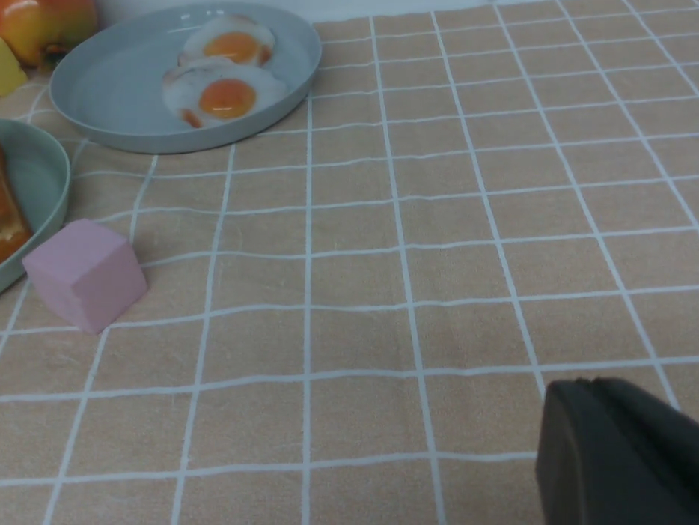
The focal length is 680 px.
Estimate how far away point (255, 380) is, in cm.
28.9
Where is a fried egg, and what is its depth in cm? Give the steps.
Pixel: (233, 37)
Edges: (187, 39), (275, 40)
Apparent span = sqrt((275 - 187)**2 + (40 - 39)**2) = 88 px
Real span ~ 7.0 cm
Distance = focal length * real span / apparent span = 680 * 7.0 / 88 = 54.1 cm
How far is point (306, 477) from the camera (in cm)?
25.5
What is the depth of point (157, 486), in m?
0.258
